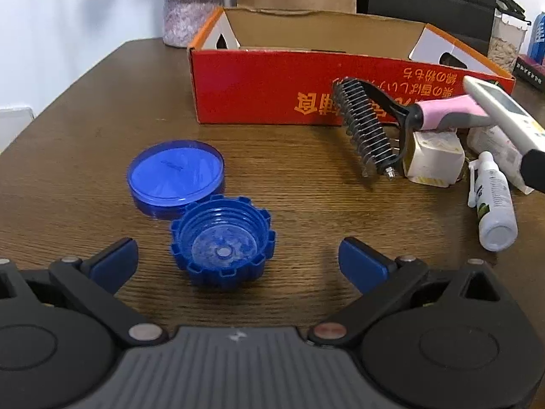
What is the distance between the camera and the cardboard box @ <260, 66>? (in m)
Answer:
0.243 m.
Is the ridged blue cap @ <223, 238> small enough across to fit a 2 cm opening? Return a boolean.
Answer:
False
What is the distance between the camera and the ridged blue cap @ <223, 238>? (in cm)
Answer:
16.7 cm.
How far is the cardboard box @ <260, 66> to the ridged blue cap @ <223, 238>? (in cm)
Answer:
14.2 cm.
